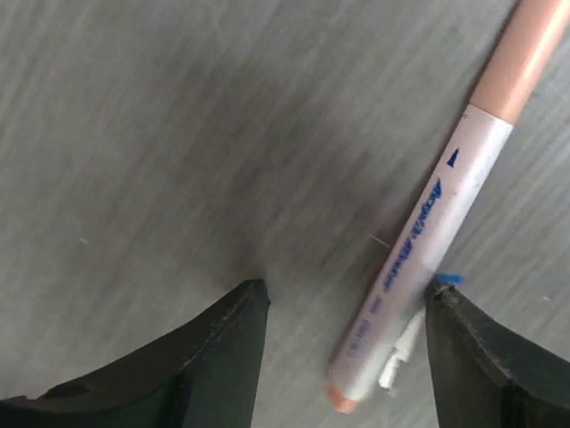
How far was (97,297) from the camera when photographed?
159 mm

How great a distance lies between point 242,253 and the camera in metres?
0.150

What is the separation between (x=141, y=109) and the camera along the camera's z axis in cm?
14.1

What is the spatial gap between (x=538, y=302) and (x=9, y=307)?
6.03 inches

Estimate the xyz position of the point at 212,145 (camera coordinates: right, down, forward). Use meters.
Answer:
(-0.018, -0.018, 0.141)

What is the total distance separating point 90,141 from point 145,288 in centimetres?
4.3

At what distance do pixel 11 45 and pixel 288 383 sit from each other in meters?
0.116

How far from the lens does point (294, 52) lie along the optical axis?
0.432 feet

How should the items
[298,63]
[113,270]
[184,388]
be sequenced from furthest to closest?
[113,270] → [298,63] → [184,388]

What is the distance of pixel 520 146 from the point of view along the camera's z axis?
0.131 meters

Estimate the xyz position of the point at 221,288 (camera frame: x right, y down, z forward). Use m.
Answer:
(-0.017, 0.021, 0.154)

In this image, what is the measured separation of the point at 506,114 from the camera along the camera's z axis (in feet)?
0.395

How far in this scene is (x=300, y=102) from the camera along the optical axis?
0.443 ft

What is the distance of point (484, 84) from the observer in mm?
124

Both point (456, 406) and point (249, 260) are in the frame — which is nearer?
point (456, 406)

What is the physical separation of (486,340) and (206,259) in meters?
0.083

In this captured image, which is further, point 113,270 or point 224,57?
point 113,270
